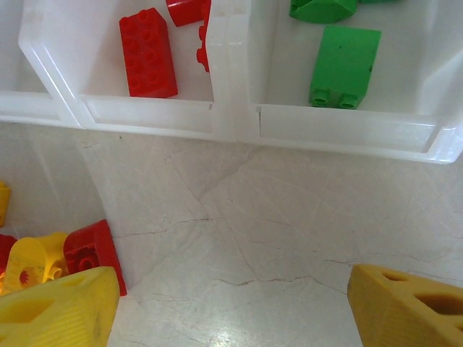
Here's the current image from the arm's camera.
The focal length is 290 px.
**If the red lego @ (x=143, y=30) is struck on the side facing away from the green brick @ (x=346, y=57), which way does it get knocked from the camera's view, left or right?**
Right.

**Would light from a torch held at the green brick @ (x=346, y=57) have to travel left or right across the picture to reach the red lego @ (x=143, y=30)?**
Left.

